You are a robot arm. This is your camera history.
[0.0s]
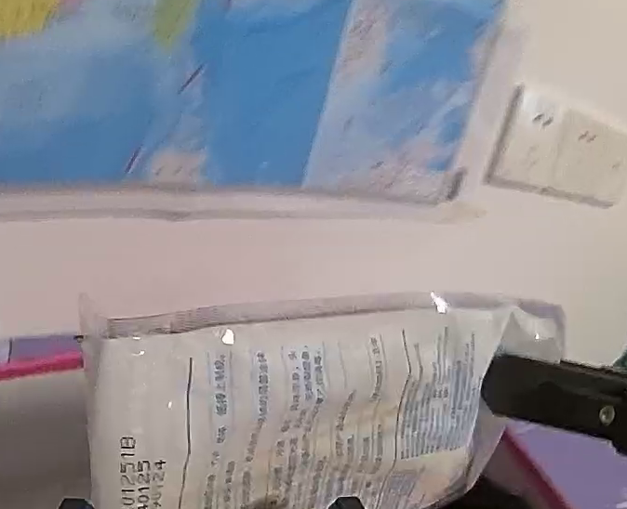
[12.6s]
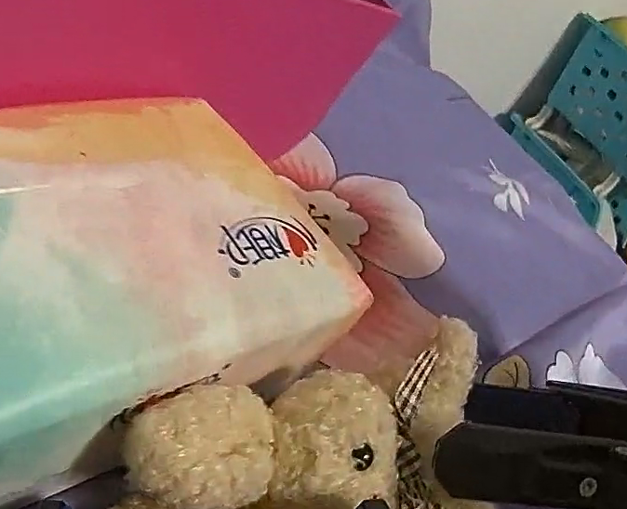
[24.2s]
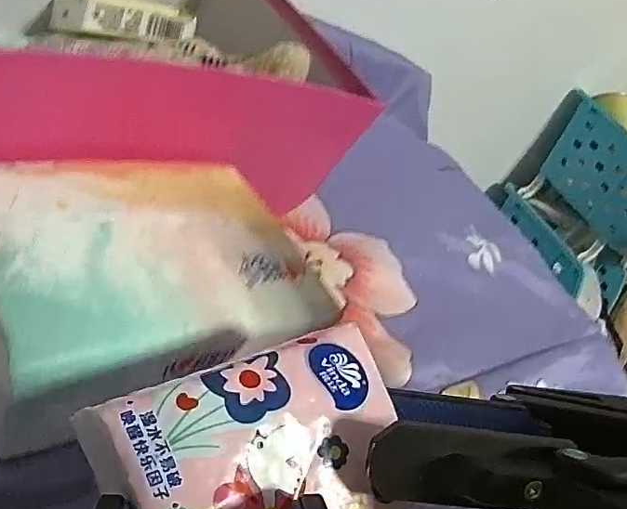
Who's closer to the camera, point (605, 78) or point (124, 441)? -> Point (124, 441)
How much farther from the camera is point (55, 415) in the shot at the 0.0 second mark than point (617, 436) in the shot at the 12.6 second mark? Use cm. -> 6 centimetres
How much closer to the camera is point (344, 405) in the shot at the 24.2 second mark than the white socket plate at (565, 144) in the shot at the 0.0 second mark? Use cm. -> 36 centimetres
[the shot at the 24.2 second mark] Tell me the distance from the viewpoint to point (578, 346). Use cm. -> 44 centimetres
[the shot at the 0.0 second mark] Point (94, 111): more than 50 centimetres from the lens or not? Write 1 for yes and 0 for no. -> 0
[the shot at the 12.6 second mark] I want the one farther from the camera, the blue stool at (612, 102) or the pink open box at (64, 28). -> The blue stool
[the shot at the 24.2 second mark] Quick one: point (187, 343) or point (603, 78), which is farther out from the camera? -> Point (603, 78)
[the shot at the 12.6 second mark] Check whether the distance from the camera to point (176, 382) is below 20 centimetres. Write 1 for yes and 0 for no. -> 1
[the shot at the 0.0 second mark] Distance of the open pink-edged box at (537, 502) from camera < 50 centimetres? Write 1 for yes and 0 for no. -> 1
